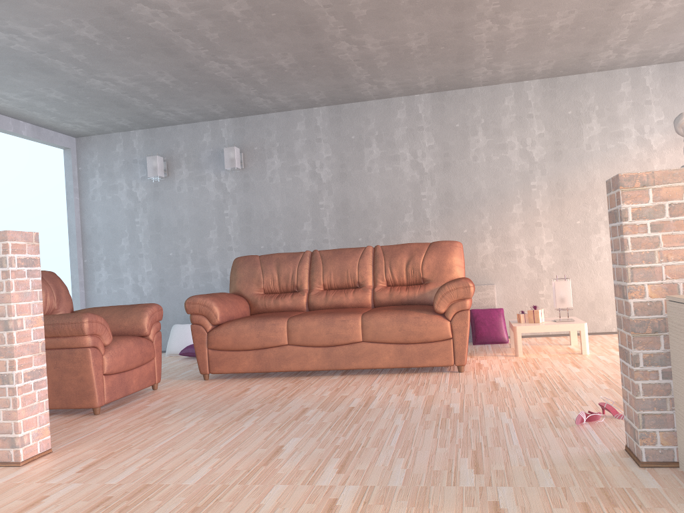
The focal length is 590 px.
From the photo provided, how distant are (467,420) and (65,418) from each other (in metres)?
2.37

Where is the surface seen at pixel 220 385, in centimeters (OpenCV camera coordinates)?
(-88, 93, 430)

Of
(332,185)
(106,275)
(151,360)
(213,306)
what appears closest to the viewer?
(151,360)

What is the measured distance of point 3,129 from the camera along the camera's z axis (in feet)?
18.6

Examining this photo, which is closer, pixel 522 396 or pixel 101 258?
pixel 522 396

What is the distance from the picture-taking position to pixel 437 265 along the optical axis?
4.86 m

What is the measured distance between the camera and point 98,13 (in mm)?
3689

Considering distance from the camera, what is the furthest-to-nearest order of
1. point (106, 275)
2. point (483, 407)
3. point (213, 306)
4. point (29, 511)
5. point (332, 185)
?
point (106, 275) > point (332, 185) > point (213, 306) > point (483, 407) > point (29, 511)

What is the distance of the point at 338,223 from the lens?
20.0 ft

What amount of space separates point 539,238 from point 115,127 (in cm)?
457

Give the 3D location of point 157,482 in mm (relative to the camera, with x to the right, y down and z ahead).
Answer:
(-716, 880, 2306)

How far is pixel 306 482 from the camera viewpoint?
2194 millimetres

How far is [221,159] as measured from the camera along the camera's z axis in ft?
20.9

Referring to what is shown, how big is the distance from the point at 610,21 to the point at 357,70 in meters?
1.99

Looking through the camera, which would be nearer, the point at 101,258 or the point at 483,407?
the point at 483,407

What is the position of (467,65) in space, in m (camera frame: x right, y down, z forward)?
(1.09, -1.66, 5.14)

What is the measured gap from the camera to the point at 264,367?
4.41m

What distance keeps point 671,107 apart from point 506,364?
9.98ft

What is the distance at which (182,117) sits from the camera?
619cm

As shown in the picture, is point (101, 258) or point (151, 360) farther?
point (101, 258)

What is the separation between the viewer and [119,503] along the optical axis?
2108 mm

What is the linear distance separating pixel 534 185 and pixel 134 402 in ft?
13.3

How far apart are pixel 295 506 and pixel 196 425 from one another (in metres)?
1.35
